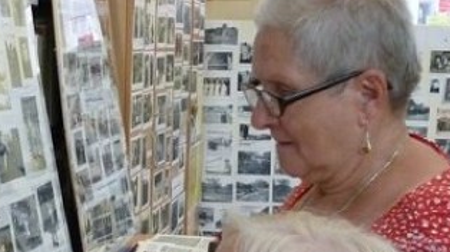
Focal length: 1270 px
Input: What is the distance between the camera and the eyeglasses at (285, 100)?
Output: Approx. 1.35 metres.
